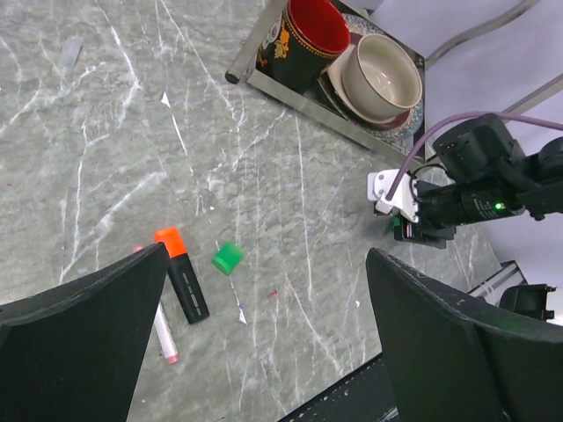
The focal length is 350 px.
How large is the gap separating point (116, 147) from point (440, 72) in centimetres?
73.5

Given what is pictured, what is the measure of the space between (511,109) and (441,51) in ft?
0.885

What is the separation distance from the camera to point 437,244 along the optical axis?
49.5 cm

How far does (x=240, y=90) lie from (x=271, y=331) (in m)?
0.357

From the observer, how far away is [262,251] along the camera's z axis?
445mm

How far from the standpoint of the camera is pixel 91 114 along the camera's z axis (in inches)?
15.67

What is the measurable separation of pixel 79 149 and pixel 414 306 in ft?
1.292

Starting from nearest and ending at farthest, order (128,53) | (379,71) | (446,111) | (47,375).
(47,375) < (128,53) < (379,71) < (446,111)

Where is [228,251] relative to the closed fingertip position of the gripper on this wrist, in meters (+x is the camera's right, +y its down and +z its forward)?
(-0.055, 0.028, 0.257)

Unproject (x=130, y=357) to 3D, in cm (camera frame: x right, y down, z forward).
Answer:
(-5.1, 4.9, 11.5)

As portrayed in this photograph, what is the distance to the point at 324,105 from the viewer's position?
591 mm

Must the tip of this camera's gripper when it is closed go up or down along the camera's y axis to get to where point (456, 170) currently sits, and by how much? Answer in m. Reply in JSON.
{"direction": "up", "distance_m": 0.067}

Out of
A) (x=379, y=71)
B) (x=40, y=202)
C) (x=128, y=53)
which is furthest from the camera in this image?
(x=379, y=71)

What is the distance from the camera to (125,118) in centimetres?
41.8

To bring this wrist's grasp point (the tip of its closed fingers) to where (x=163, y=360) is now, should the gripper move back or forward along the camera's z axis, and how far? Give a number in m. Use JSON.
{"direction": "forward", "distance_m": 0.191}

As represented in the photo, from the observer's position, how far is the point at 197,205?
42.2 cm

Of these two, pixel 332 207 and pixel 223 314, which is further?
pixel 332 207

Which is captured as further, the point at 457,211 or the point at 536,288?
the point at 536,288

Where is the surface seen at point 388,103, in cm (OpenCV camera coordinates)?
(17.1, -17.5, 54.4)

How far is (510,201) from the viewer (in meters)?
0.380

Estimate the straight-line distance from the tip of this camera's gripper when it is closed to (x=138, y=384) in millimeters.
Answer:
258

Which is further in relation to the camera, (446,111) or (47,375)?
(446,111)

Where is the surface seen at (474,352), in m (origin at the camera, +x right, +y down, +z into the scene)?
(0.038, 0.027, 0.067)

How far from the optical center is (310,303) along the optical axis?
17.74 inches

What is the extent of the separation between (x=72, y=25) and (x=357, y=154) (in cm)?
46.3

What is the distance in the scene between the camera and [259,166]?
496 millimetres

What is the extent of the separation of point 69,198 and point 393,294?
1.156 ft
